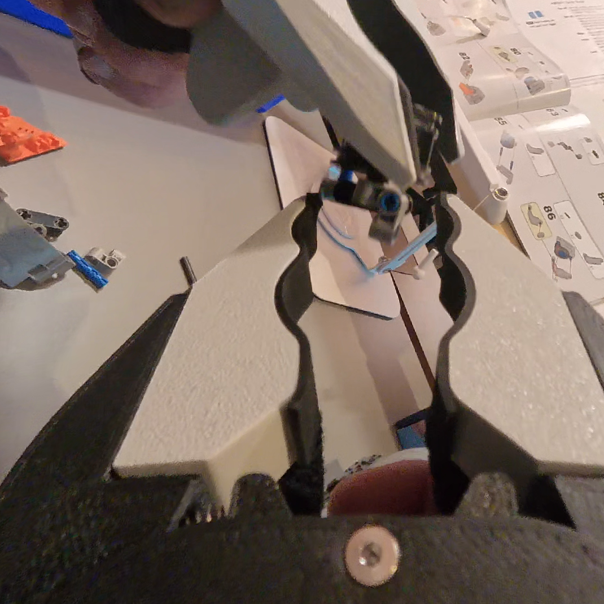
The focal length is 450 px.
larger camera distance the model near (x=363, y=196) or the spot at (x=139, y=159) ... The spot at (x=139, y=159).
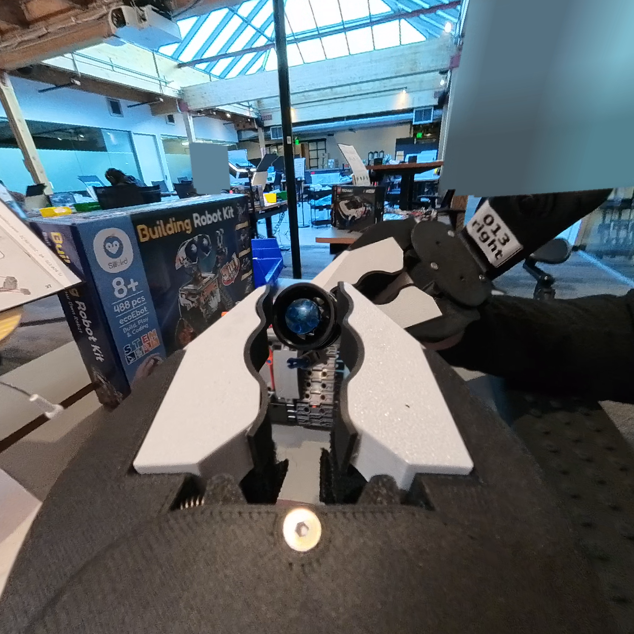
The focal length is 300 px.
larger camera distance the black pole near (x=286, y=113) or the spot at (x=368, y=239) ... The black pole near (x=286, y=113).
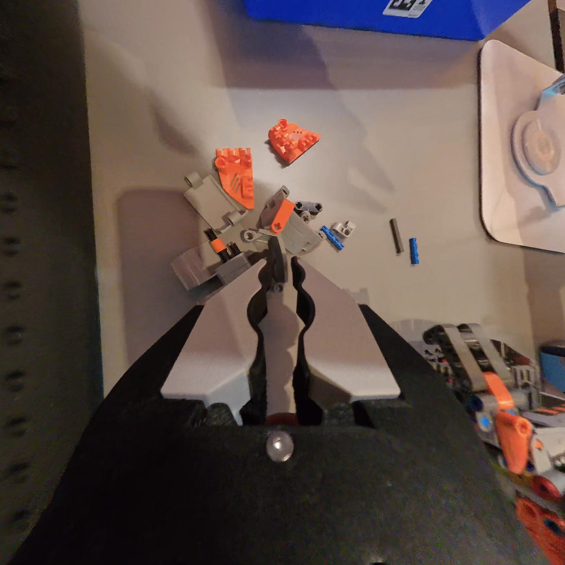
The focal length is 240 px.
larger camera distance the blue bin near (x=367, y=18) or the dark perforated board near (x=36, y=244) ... The blue bin.
